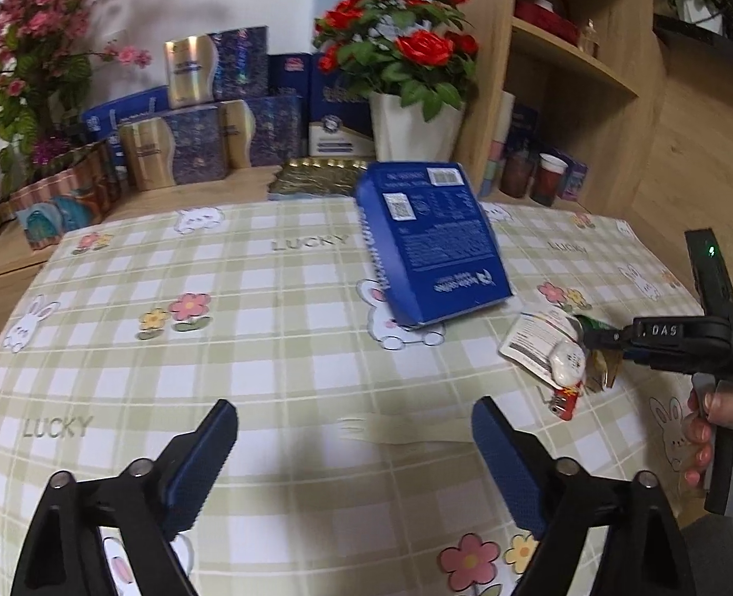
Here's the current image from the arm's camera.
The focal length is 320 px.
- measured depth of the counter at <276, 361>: 248 mm
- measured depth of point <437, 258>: 275 mm
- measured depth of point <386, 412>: 224 mm
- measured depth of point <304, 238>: 388 mm
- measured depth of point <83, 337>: 234 mm
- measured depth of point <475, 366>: 263 mm
